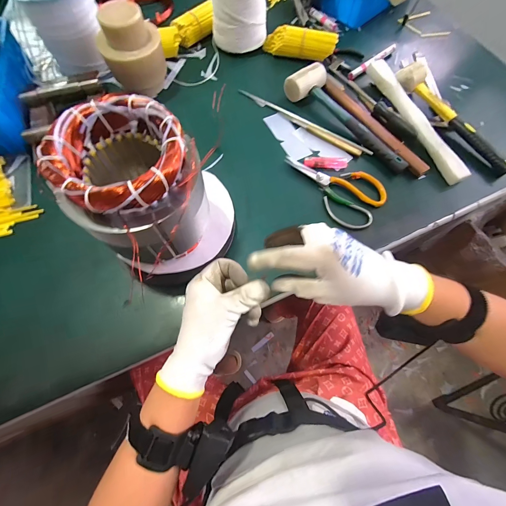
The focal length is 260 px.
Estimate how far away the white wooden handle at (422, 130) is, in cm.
50.3
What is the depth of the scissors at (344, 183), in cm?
46.1
